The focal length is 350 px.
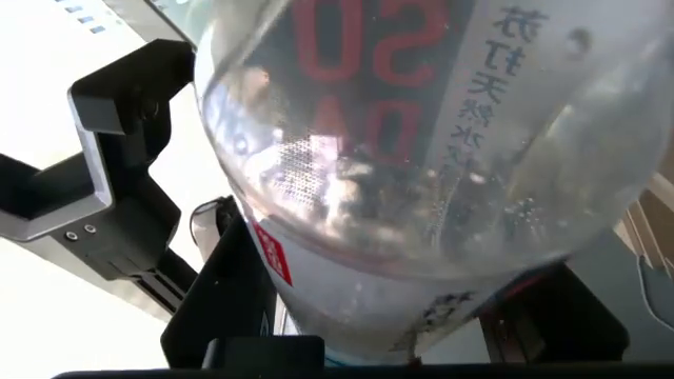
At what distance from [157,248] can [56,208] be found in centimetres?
7.4

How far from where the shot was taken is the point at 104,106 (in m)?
0.18

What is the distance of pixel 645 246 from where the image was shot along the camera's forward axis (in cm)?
94.1

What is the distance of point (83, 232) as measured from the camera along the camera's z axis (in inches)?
9.96

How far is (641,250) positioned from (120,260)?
1255 mm

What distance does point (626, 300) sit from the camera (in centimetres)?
106.8

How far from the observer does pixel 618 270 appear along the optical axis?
3.740 feet

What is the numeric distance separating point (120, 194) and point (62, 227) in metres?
0.05

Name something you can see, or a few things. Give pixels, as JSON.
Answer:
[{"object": "bottle", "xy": [442, 125]}]

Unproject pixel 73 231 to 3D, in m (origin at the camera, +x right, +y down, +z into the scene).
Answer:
(-0.193, 0.033, 0.251)

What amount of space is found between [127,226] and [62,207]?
0.145 feet

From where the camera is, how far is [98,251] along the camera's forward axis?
0.27 m

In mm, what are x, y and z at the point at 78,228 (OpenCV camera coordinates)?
(-188, 31, 250)

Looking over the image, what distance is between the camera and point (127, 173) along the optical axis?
23.6cm

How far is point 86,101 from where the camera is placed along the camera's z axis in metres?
0.18
